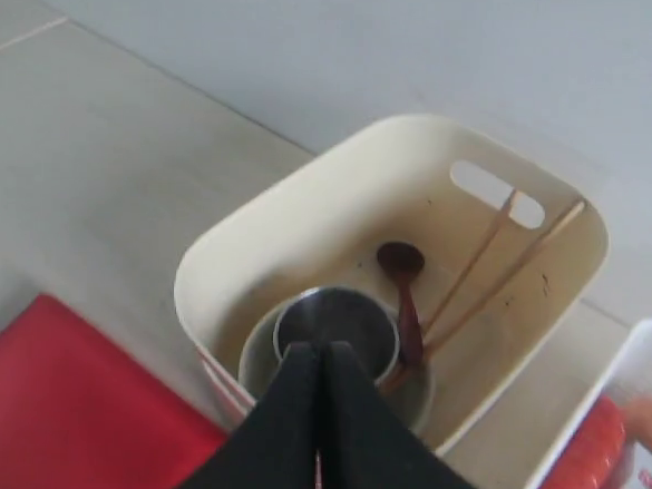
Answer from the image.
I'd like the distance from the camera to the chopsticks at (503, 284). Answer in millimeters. Approximately 443 millimeters.
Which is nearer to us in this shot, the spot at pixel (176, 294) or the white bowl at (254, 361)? It's the spot at pixel (176, 294).
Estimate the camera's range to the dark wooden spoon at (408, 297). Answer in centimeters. It's about 45.8 centimeters away.
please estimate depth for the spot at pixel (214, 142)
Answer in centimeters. Around 58.6 centimeters.
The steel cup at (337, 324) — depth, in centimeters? Roughly 40.7 centimeters from the viewpoint.
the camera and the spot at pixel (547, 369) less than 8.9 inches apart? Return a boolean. false
